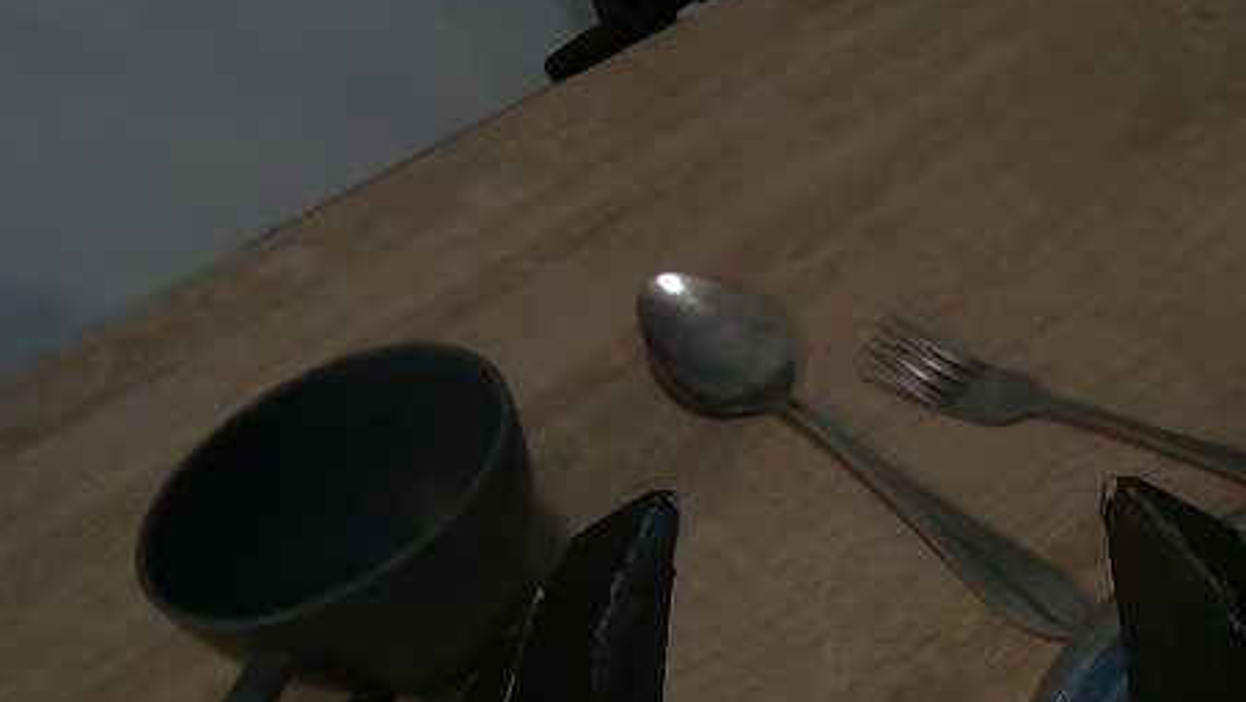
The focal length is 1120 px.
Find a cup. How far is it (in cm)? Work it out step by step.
Location: (336, 596)
Opposite edges: (206, 642), (522, 432)
Apparent size = sqrt((522 - 206)**2 + (642 - 432)**2) = 379 px
Physical size ~ 8.0 cm
Distance from the camera = focal length * physical size / apparent size = 1120 * 8.0 / 379 = 23.6 cm
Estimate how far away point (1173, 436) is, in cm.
29.3
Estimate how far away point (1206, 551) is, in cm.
8.8
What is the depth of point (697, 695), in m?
0.27
